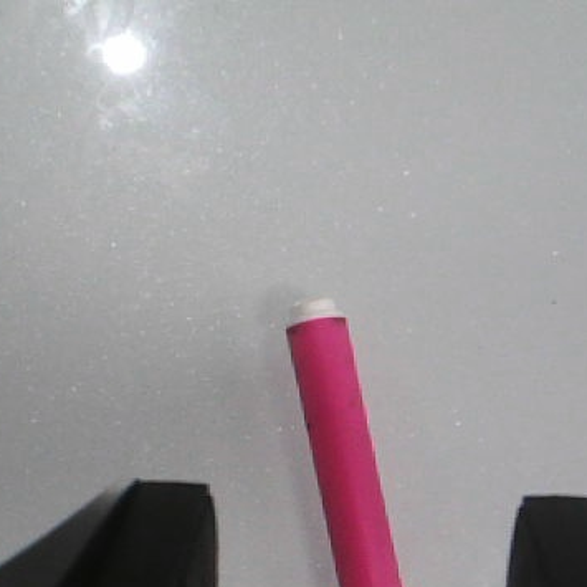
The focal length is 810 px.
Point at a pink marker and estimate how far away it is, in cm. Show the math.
Pixel: (318, 338)
Edges: (334, 554), (391, 542)
Apparent size = sqrt((391 - 334)^2 + (554 - 542)^2) = 58 px
Real size: about 1.4 cm
Distance = focal length * real size / apparent size = 810 * 1.4 / 58 = 19.6 cm
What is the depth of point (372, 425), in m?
0.212
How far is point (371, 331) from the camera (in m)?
0.215
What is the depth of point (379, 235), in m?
0.218
